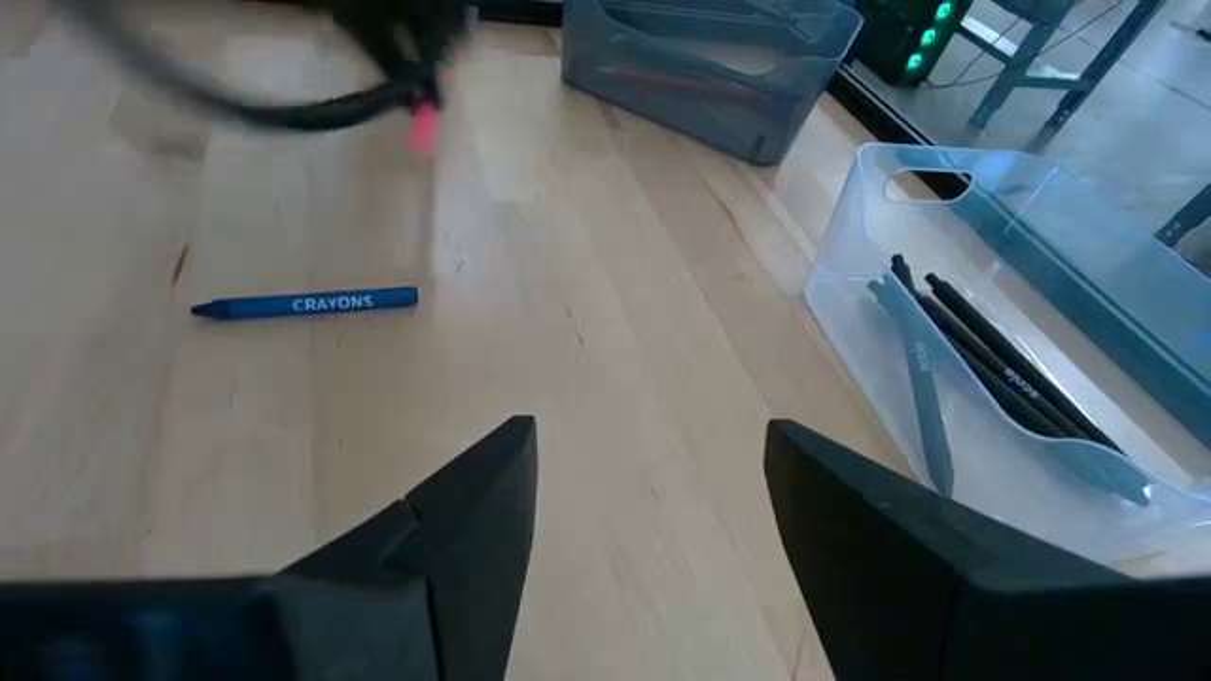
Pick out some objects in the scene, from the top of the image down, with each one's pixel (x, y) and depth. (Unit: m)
clear plastic bin: [742, 80], 0.405 m
clear plastic bin: [1054, 263], 0.379 m
black pen: [945, 292], 0.353 m
blue crayon: [390, 297], 0.272 m
black pen: [935, 449], 0.255 m

